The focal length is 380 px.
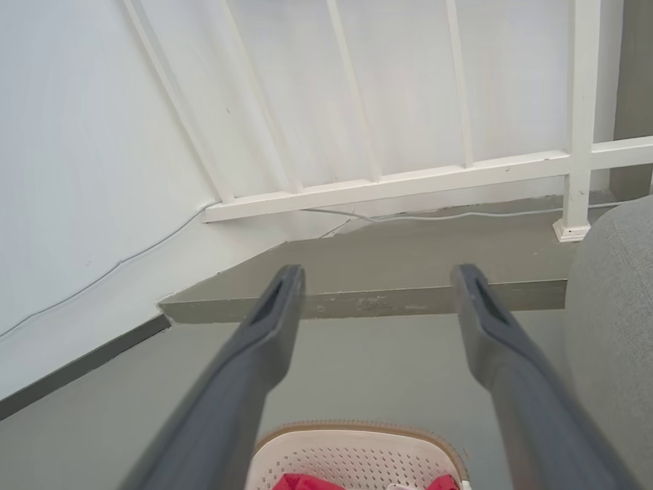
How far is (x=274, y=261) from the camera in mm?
1033

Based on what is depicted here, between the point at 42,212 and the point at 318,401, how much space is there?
0.705 metres

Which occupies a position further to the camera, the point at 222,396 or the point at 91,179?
the point at 91,179

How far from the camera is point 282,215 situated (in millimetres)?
1082

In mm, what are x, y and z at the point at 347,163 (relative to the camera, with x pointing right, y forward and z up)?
(61, 1054, 231)

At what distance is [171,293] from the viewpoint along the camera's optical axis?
40.50 inches

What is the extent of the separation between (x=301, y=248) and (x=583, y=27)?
0.792m

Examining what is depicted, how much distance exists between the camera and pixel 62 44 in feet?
2.467

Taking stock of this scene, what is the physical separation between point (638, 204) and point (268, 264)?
2.718ft

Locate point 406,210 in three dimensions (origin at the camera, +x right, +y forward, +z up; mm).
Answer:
(231, 1048, 98)

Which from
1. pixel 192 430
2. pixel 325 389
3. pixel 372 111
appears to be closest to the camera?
pixel 192 430

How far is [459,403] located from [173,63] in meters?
0.892

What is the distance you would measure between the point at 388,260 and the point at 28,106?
0.797m

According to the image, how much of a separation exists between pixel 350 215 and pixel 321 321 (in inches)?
14.04

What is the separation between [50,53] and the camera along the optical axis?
2.460 ft

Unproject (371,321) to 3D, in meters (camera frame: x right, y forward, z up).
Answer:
(0.101, 0.814, -0.169)

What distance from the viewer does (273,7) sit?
2.903ft

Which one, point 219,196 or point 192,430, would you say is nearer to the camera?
point 192,430

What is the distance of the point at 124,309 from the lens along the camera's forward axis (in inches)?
39.00

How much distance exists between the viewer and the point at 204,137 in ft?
2.895

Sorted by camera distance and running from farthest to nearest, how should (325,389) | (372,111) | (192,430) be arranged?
(372,111) → (325,389) → (192,430)

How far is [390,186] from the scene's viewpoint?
2.579 feet
